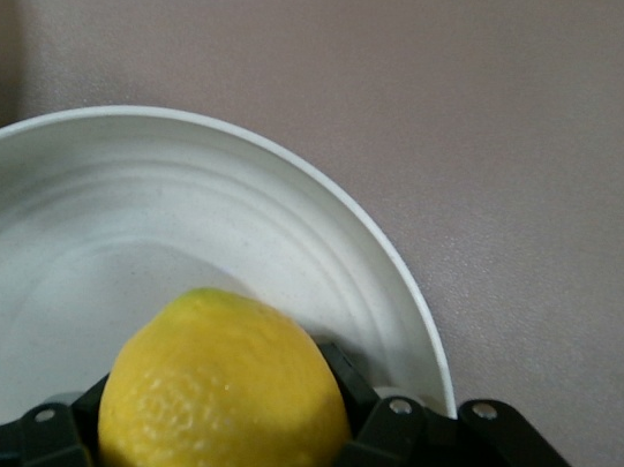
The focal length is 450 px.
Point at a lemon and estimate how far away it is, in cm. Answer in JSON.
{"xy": [222, 384], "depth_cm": 9.3}
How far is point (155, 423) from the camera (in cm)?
9.0
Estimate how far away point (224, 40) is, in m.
0.16
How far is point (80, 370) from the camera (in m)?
0.15
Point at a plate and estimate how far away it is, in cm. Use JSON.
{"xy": [50, 234], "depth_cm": 15.0}
